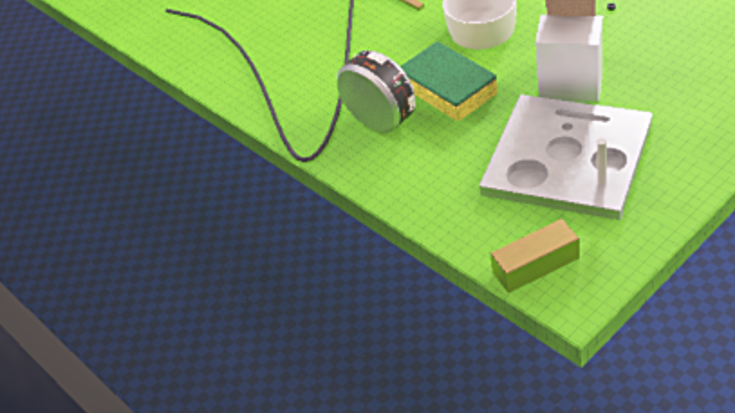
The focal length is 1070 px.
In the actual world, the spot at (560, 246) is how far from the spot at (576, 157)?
approximately 13cm
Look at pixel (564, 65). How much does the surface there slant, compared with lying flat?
approximately 90°
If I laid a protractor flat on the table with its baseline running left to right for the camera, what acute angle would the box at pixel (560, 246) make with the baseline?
approximately 25°
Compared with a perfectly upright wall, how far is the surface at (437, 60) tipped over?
approximately 90°
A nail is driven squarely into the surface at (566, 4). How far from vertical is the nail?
approximately 73°
